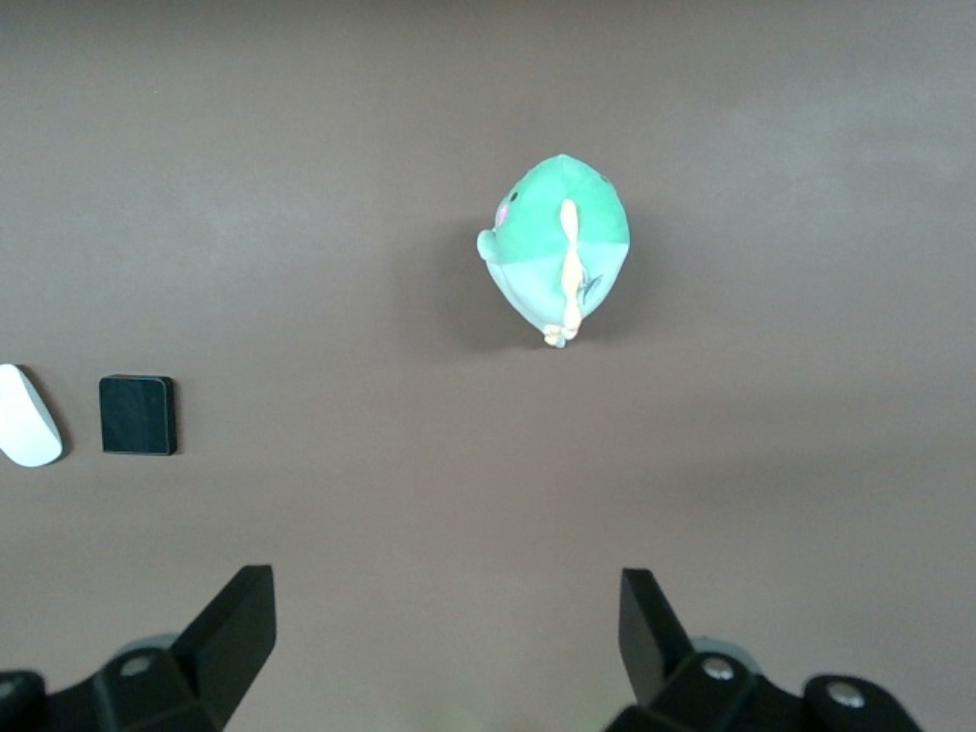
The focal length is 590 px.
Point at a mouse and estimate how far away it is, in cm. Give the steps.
Position in the image: (28, 417)
Endpoints: (31, 382), (31, 467)
Size in the image = 467 - 382 = 85 px
Actual size ≈ 9.4 cm
Distance = focal length × actual size / size in the image = 590 × 9.4 / 85 = 65.2 cm
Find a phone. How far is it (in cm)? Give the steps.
Position in the image: (138, 415)
Endpoints: (138, 375), (138, 453)
Size in the image = 453 - 375 = 78 px
Actual size ≈ 8.4 cm
Distance = focal length × actual size / size in the image = 590 × 8.4 / 78 = 63.5 cm
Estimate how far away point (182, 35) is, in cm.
58.1
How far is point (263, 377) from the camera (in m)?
0.626
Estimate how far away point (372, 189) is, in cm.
59.8
